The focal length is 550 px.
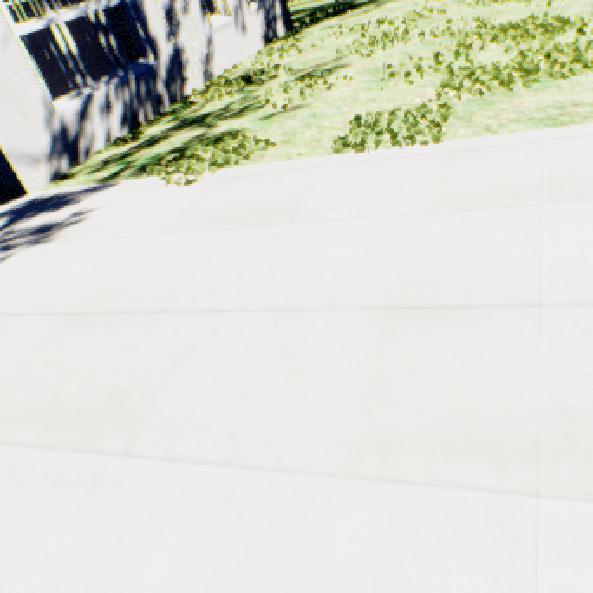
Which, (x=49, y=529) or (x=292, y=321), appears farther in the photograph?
(x=292, y=321)

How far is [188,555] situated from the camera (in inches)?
110

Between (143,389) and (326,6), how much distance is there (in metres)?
17.9

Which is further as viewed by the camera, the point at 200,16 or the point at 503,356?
the point at 200,16

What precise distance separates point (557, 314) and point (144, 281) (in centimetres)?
349

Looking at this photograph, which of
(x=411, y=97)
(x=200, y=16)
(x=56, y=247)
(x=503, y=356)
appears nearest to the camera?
(x=503, y=356)

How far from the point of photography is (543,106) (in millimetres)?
5707

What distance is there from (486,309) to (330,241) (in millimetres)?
1670

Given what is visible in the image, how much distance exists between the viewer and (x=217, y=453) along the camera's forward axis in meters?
3.22

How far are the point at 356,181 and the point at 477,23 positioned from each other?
6.68 metres

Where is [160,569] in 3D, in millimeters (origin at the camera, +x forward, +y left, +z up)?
(2789, 580, -1195)

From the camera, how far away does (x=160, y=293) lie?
16.0 feet

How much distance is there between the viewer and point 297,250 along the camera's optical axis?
475 centimetres

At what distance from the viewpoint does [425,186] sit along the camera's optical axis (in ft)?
16.3

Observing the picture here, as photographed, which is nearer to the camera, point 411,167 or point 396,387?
point 396,387

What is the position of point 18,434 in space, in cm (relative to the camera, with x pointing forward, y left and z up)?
(395, 173, -83)

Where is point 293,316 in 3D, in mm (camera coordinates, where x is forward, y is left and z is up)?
(4005, -6, -117)

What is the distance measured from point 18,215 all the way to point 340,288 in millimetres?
5556

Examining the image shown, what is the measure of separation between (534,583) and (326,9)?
1851 cm

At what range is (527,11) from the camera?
959 centimetres

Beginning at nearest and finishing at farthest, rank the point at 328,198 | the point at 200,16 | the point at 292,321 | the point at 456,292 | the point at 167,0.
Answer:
the point at 456,292 → the point at 292,321 → the point at 328,198 → the point at 167,0 → the point at 200,16

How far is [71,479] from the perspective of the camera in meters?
3.45

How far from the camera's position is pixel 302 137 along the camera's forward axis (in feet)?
23.6
